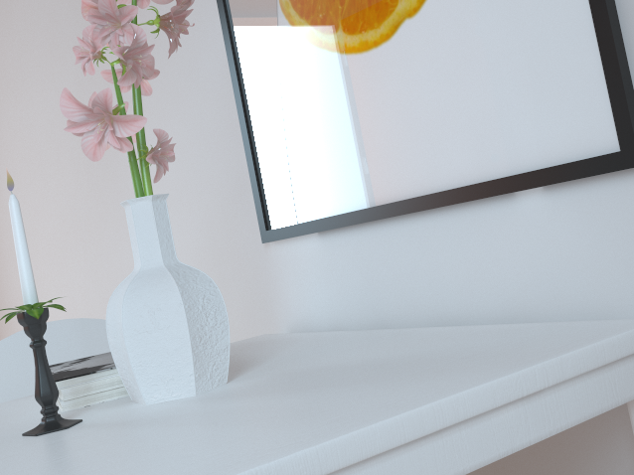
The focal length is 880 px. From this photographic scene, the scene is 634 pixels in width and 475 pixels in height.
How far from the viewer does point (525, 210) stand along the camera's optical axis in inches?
43.3

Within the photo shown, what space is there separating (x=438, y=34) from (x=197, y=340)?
1.67ft

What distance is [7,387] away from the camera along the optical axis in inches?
57.3

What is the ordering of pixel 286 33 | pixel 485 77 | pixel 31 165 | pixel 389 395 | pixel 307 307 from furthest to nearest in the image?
pixel 31 165, pixel 307 307, pixel 286 33, pixel 485 77, pixel 389 395

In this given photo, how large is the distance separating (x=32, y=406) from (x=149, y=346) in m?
0.30

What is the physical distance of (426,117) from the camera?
1.20 meters

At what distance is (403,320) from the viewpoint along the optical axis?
133 centimetres

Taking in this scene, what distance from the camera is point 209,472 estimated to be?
0.65 meters

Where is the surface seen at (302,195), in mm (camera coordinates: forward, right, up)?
(1477, -24, 71)

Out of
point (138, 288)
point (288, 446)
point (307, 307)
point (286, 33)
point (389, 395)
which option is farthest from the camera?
point (307, 307)

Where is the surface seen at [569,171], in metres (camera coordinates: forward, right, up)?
(1.01, 0.29, 0.08)

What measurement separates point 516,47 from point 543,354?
1.31 ft

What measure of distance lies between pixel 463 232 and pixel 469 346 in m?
0.24

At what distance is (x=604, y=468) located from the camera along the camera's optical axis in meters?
1.06

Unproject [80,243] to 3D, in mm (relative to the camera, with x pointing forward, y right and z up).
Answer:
(2384, -633, -16)

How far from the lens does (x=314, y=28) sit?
1.38 meters

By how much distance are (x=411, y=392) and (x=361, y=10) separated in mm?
674

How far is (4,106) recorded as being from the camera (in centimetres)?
275

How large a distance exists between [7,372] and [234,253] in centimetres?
47

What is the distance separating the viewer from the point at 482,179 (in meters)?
1.14

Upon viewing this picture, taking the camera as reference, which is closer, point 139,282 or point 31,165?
point 139,282

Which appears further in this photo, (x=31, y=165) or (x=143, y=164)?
(x=31, y=165)

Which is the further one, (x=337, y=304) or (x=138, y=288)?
(x=337, y=304)
